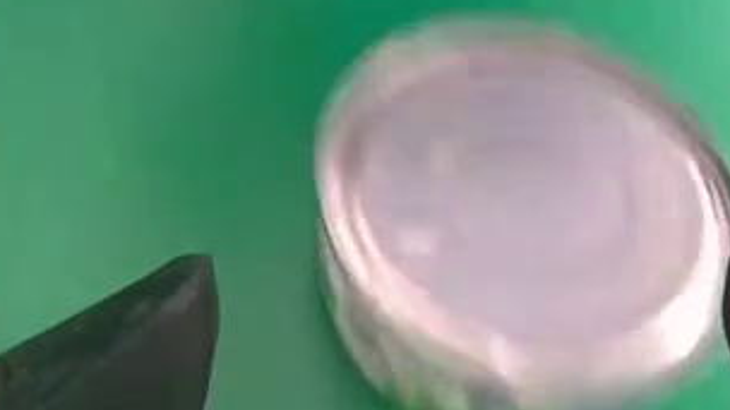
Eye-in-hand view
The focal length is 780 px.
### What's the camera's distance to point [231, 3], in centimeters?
~22.6 cm

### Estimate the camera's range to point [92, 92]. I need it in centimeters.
~20.4 cm

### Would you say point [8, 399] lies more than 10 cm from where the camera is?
no

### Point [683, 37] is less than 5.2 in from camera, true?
no

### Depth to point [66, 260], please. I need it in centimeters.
~17.8 cm

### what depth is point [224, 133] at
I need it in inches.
~7.9 in

